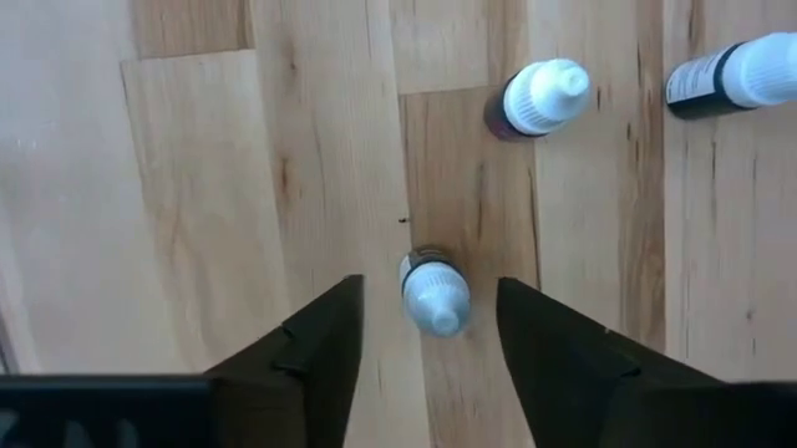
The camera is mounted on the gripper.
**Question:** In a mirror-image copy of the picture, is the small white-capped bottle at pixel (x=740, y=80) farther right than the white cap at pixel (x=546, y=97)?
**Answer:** no

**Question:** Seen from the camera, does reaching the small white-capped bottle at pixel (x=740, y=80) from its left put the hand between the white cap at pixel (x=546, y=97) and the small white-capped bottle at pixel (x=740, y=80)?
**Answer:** yes

